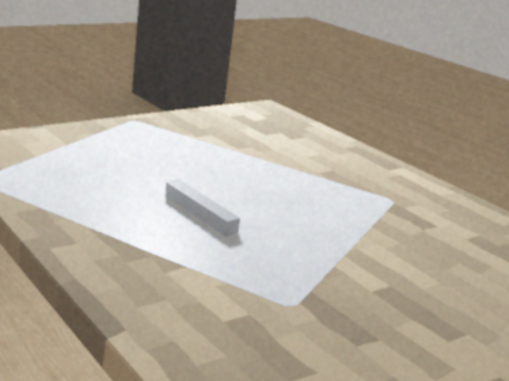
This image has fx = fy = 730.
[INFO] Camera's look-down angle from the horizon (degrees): 23
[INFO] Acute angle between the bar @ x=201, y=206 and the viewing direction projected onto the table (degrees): 45
